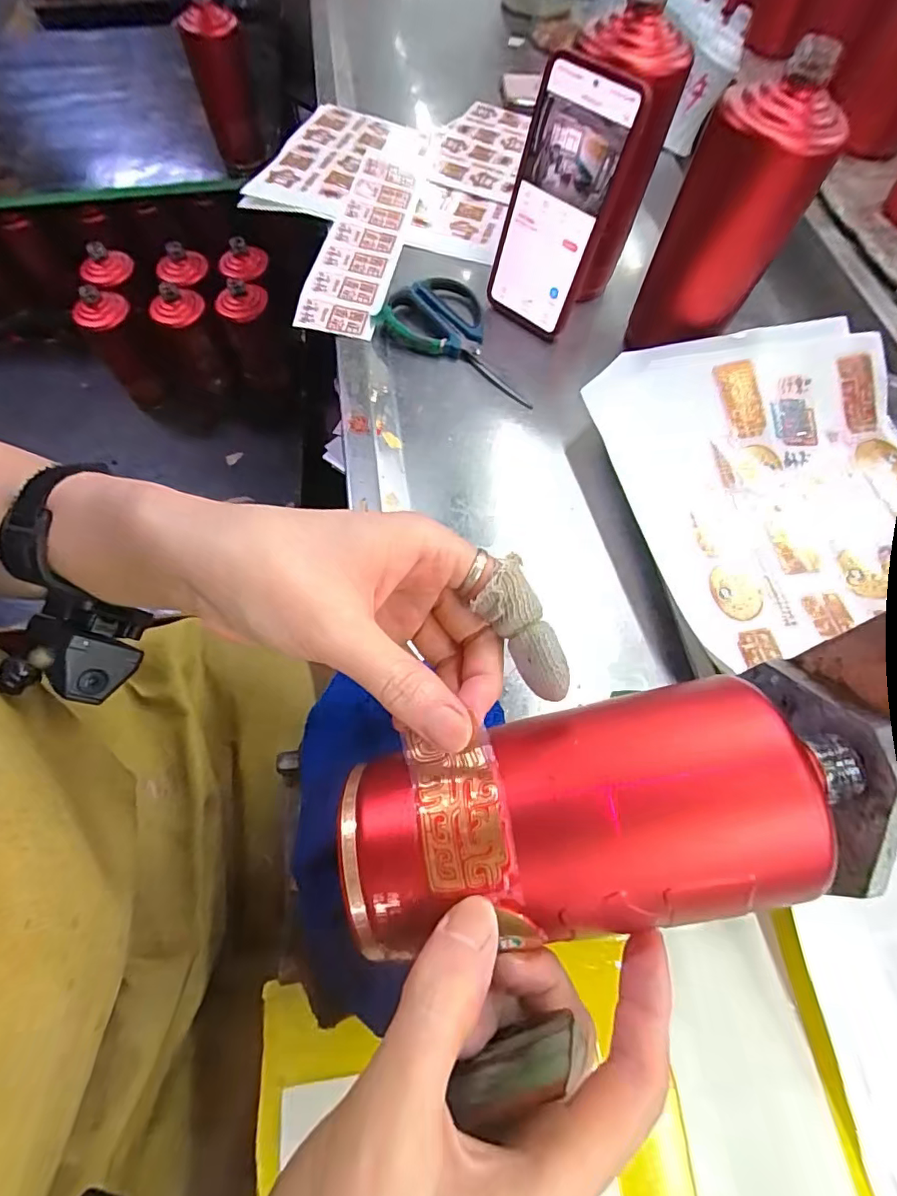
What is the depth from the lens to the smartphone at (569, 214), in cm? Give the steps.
Edges: (602, 67), (531, 332)
True span across the line of sight ≈ 21.7 cm
Span in pixels = √((602 - 531)² + (332 - 67)²) = 274 px
Focal length ≈ 520 px
Depth = focal length · true span / span in pixels = 520 · 21.7 / 274 = 41.2 cm
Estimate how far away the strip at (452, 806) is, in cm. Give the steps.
Edges: (420, 738), (450, 903)
True span across the line of sight ≈ 6.0 cm
Span in pixels = √((450 - 420)² + (903 - 738)²) = 168 px
Depth = focal length · true span / span in pixels = 520 · 6.0 / 168 = 18.6 cm
